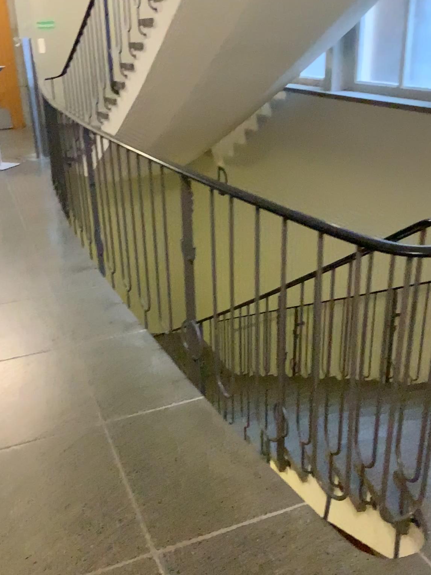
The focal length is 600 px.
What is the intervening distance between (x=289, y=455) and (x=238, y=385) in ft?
2.16

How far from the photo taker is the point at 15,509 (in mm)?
1908

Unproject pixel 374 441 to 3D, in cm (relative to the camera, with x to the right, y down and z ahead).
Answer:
(49, 47, 187)

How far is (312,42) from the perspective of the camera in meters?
4.54

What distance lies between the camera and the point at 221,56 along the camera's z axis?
441 cm

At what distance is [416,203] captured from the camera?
4.52m

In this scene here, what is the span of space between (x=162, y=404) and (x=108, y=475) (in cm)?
44

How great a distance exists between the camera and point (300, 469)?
2.82 m

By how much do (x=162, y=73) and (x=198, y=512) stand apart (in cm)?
365

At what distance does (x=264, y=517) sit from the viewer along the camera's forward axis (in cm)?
184

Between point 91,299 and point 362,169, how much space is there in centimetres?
272

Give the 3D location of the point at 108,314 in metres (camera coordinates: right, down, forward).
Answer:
(-0.57, 0.14, 3.21)

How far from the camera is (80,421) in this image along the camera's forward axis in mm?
2334

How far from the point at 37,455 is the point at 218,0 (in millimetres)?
2972

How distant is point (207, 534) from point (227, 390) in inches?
73.7

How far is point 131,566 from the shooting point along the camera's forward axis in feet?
5.57

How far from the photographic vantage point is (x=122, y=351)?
2.83 metres

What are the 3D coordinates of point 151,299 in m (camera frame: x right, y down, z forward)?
(-0.30, 0.06, 2.82)
